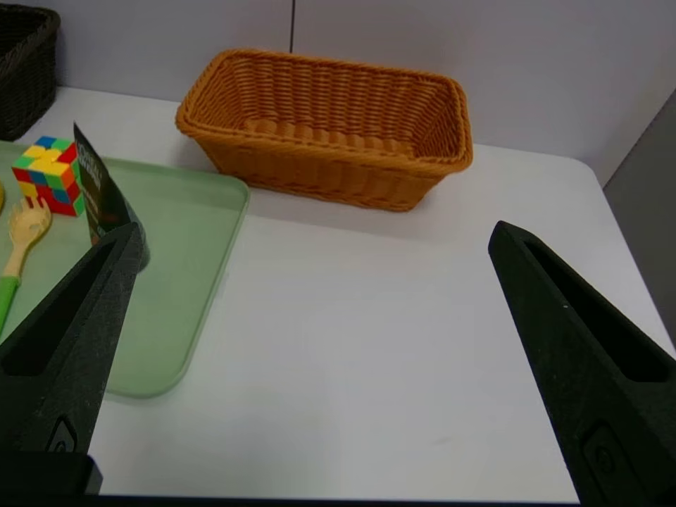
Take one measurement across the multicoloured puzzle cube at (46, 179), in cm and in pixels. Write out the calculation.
Actual size ~ 7.3 cm
Edges: (41, 137), (51, 210)
Size in pixels = sqrt((51 - 41)**2 + (210 - 137)**2) = 74 px
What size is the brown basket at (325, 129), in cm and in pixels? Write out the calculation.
Actual size ~ 28.9 cm
Edges: (178, 109), (471, 150)
Size in pixels = sqrt((471 - 178)**2 + (150 - 109)**2) = 296 px
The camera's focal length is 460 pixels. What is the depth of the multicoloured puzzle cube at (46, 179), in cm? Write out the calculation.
Depth = focal length * actual size / size in pixels = 460 * 7.3 / 74 = 45.4 cm
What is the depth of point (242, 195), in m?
0.493
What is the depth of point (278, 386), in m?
0.353
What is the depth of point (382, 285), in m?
0.422
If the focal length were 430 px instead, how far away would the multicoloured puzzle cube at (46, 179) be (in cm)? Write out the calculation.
Depth = focal length * actual size / size in pixels = 430 * 7.3 / 74 = 42.4 cm
